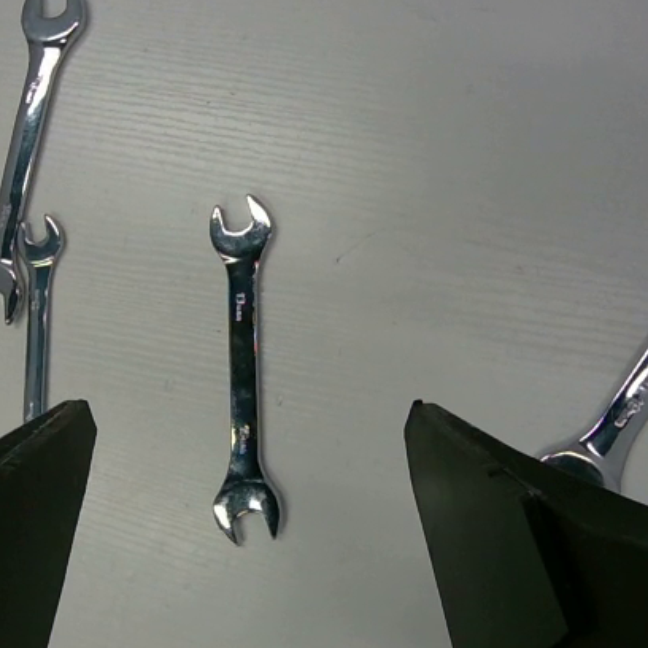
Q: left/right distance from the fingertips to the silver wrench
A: Left 0.2 cm.
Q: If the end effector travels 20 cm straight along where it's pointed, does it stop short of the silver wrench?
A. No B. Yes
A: A
